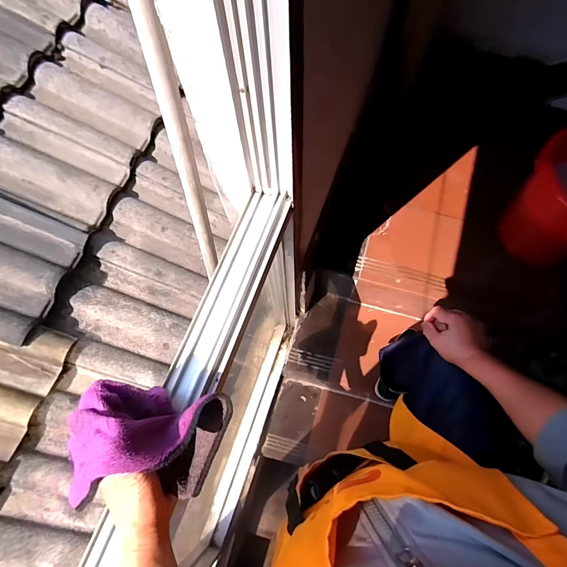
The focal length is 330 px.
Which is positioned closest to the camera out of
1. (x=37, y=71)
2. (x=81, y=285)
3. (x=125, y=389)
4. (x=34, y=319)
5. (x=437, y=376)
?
(x=125, y=389)

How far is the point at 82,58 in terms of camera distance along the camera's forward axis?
118.7 cm

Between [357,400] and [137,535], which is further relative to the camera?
[357,400]

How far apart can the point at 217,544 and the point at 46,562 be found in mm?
417

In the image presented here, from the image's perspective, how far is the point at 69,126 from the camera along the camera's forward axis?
108.1 centimetres

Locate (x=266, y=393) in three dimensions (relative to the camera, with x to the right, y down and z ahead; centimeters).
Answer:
(-5.4, 40.7, 115.2)

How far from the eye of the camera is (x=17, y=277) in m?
0.901

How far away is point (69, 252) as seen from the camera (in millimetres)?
970

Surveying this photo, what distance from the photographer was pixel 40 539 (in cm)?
76.0

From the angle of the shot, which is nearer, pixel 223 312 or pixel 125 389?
pixel 125 389

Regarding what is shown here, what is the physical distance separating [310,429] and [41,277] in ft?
3.023

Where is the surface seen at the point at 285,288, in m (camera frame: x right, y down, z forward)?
(0.012, 0.023, 0.926)

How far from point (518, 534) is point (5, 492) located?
1.070 metres

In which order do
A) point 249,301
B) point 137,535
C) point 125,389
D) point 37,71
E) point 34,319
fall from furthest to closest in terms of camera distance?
point 37,71 → point 34,319 → point 249,301 → point 125,389 → point 137,535

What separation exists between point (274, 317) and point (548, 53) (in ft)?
4.365

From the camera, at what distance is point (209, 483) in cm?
104.0

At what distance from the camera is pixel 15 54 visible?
108.1 centimetres

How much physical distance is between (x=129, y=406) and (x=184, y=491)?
11.1 cm

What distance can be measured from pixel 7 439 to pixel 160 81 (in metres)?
0.879

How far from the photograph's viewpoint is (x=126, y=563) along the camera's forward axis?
301 millimetres

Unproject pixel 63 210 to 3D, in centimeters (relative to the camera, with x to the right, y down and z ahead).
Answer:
(-62.4, -19.7, 104.2)

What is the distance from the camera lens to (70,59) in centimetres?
117.6
